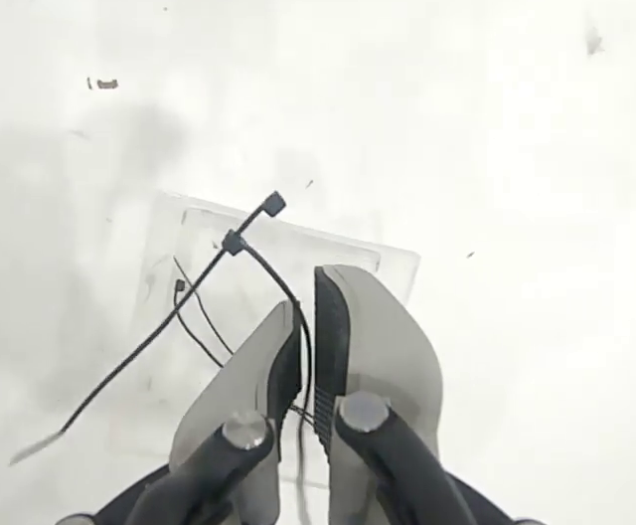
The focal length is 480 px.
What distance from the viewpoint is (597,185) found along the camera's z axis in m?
0.215

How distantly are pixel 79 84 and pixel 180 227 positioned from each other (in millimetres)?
69

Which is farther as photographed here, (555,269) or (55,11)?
(555,269)

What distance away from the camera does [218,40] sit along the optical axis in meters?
0.192

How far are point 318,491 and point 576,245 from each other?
0.526ft

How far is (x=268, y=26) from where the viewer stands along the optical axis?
0.637ft

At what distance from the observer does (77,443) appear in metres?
0.195

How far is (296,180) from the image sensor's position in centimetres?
20.0

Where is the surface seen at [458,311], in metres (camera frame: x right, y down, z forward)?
(0.066, 0.022, 0.212)

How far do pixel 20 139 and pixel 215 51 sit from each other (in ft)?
0.281

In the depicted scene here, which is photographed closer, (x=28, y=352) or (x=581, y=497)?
(x=28, y=352)

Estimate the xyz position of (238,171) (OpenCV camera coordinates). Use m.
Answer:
(-0.029, -0.037, 0.196)

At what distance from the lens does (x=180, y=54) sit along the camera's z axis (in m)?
0.191

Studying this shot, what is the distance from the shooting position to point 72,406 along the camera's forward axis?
19.4cm

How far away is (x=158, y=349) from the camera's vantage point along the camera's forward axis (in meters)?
0.197

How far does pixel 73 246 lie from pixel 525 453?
22.4 centimetres

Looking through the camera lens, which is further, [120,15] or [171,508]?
[120,15]

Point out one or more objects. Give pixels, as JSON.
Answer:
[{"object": "black zip tie", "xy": [265, 270]}, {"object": "clear plate", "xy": [395, 262]}]
